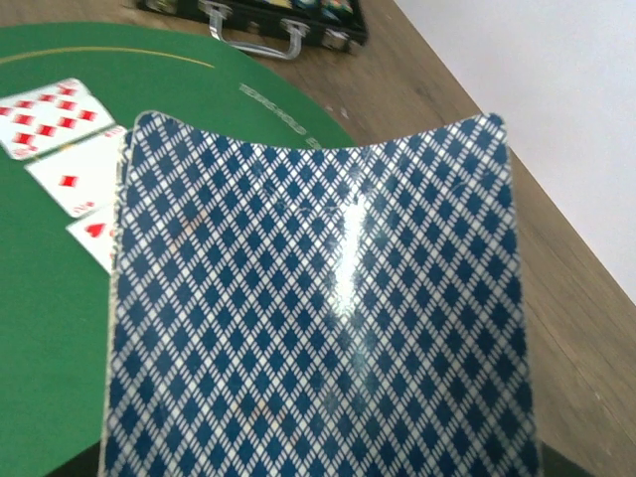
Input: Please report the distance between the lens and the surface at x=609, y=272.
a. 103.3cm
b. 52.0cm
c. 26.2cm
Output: b
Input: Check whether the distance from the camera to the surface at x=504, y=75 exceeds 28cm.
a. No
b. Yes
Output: b
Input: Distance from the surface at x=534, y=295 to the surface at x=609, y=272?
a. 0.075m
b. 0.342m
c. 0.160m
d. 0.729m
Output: c
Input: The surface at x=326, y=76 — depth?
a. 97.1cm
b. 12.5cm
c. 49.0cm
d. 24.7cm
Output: c
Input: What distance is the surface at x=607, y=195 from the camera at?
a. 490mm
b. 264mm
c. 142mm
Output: a
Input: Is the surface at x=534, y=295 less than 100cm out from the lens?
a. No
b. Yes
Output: b
